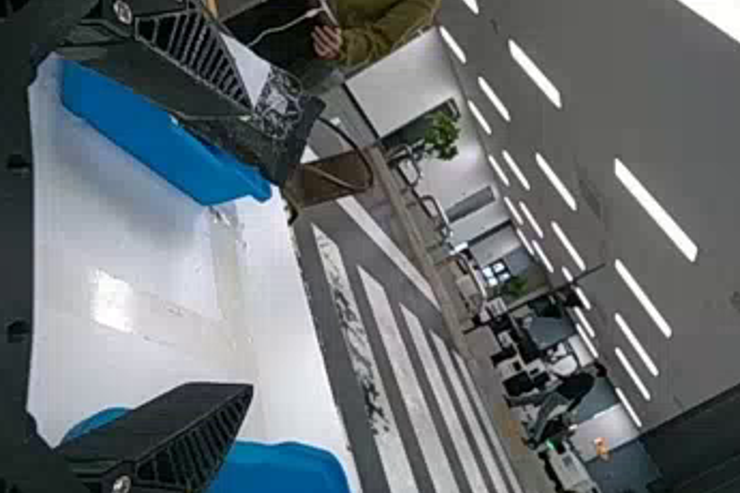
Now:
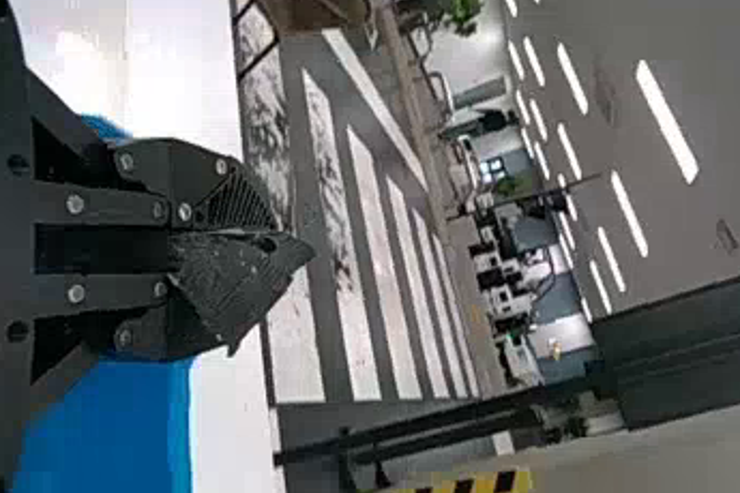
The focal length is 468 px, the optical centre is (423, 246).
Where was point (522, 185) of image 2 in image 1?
[528, 282]
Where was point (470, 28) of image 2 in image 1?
[452, 152]
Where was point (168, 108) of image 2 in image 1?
[280, 370]
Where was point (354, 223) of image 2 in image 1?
[380, 361]
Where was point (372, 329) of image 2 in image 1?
[414, 469]
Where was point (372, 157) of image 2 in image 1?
[384, 290]
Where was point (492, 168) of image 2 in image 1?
[495, 271]
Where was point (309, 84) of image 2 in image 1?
[320, 236]
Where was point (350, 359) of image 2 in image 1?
out of view
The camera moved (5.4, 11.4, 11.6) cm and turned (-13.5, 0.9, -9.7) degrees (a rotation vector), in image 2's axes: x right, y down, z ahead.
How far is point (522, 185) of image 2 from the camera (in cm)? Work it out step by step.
In image 1: (528, 282)
Lens distortion: small
Without the rotation = (528, 282) rotated by (13.5, -0.9, 9.7) degrees = (523, 188)
Disparity in y = 188 − 185 = 3 px, too small to triangulate
Depth ≈ 849.8 cm
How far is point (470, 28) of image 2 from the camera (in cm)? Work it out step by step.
In image 1: (452, 152)
Lens distortion: small
Without the rotation = (452, 152) rotated by (13.5, -0.9, 9.7) degrees = (473, 36)
Disparity in y = 36 − 28 = 8 px, too small to triangulate
Depth ≈ 775.1 cm
